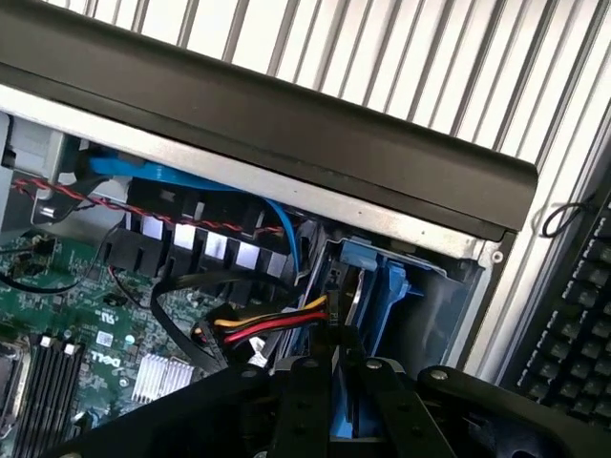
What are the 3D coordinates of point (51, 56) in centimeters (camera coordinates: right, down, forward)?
(-10.3, -7.2, 15.1)

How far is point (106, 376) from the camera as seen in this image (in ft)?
1.092

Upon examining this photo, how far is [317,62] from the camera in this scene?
320 millimetres

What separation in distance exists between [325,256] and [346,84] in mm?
197

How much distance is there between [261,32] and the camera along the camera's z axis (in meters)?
0.316

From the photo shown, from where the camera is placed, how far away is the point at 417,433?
0.074 meters

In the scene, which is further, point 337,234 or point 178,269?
point 178,269

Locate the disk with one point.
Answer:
[348,291]

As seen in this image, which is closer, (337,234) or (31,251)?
(337,234)

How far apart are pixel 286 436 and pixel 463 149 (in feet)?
0.435

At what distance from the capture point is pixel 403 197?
0.156 m

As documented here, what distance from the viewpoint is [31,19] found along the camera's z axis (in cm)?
15.0

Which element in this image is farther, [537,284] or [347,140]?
[537,284]

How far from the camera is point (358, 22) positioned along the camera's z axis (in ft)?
1.031

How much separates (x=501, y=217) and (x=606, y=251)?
0.210 m

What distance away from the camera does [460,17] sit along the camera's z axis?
1.022ft

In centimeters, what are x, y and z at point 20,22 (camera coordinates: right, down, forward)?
(-11.4, -8.5, 15.0)

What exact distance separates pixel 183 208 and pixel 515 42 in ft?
0.998
